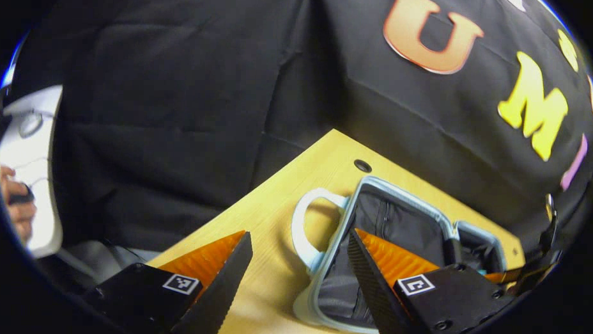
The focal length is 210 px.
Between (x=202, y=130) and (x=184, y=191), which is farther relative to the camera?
(x=184, y=191)

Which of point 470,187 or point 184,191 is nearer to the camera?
point 470,187

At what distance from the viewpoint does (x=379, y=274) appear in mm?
84

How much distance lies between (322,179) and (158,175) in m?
0.565

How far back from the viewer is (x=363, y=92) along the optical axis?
550 mm

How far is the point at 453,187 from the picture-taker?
54.1 centimetres

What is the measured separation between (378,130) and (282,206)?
43.7 cm

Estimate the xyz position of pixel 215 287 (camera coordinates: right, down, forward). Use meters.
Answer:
(-0.038, 0.064, 0.073)

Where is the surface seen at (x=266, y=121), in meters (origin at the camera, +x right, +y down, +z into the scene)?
(-0.105, -0.176, 0.676)

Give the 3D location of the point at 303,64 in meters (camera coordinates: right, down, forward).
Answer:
(0.018, -0.362, 0.564)

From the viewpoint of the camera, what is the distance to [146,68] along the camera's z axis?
1.223ft

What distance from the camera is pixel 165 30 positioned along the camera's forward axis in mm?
327

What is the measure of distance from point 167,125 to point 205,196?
33.9 centimetres

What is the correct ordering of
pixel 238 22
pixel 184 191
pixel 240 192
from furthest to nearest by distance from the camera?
pixel 240 192 → pixel 184 191 → pixel 238 22

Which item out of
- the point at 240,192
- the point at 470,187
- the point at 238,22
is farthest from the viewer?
the point at 240,192

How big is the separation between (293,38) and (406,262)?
0.661 metres

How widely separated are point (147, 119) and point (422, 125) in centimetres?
81.5

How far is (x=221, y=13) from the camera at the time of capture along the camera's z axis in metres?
0.371

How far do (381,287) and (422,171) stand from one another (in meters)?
0.620

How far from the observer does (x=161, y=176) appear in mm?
601

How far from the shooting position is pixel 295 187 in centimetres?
34.6

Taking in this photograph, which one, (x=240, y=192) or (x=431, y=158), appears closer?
(x=431, y=158)

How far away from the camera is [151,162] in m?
0.552
